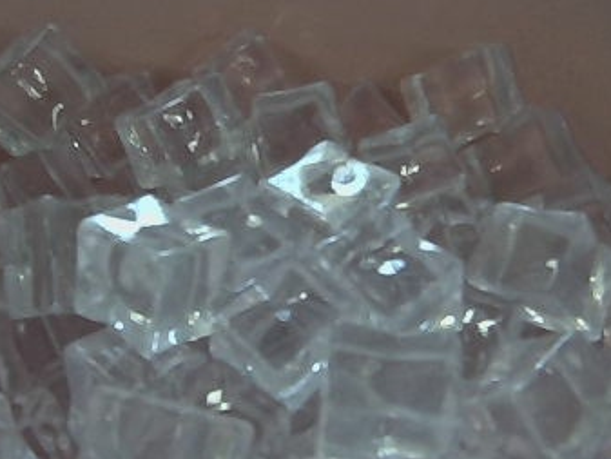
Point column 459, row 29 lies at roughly 24.4 centimeters from the camera.
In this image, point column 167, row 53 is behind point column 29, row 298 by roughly 6.7 centimeters.
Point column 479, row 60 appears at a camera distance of 23.5 centimeters.
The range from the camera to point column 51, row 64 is 22.7 centimeters.
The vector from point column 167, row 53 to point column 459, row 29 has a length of 8.5 centimeters.
